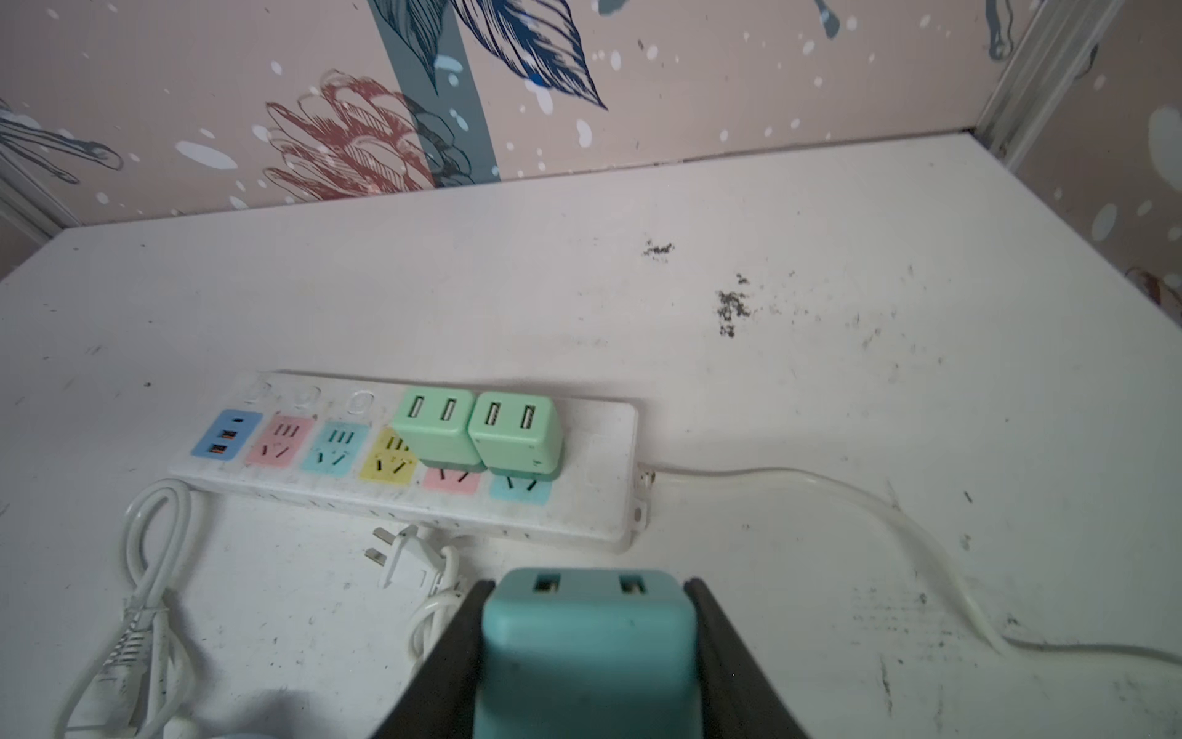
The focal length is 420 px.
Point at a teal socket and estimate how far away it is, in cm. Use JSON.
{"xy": [433, 414], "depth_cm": 21.1}
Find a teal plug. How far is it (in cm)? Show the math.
Location: (588, 660)
Endpoints: (482, 653), (695, 653)
Size in pixels = 695 − 482 = 213 px
True size ≈ 3.8 cm
Depth = focal length × true size / size in pixels = 420 × 3.8 / 213 = 7.5 cm
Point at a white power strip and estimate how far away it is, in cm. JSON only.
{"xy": [301, 442], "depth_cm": 26.7}
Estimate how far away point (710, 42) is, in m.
0.43
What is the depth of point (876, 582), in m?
0.21
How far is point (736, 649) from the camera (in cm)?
7.1
